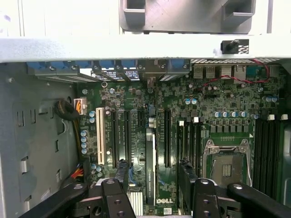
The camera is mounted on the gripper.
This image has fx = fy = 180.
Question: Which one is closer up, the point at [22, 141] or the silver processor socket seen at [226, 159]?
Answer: the point at [22, 141]

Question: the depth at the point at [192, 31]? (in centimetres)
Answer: 28 cm

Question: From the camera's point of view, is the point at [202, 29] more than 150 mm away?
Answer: yes

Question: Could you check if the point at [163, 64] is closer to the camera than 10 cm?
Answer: no

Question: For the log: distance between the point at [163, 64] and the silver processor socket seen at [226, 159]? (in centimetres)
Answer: 20 cm

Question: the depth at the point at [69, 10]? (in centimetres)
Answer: 29 cm

